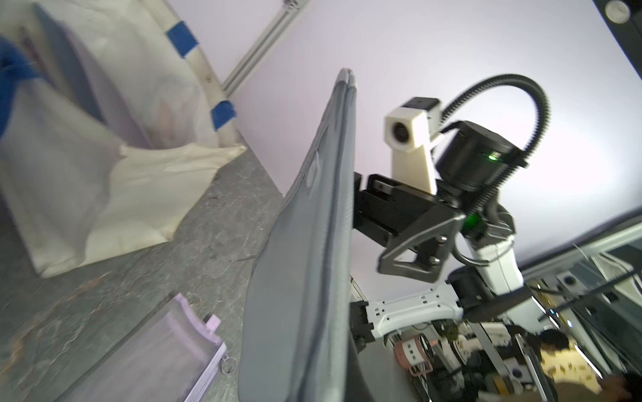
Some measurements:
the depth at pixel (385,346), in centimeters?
It's about 79.6 cm away.
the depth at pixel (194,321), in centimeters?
It's about 36.0 cm away.
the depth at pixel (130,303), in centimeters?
It's about 31.5 cm away.
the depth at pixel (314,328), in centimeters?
It's about 7.0 cm away.
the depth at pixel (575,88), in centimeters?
It's about 57.0 cm away.
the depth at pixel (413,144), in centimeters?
It's about 19.2 cm away.
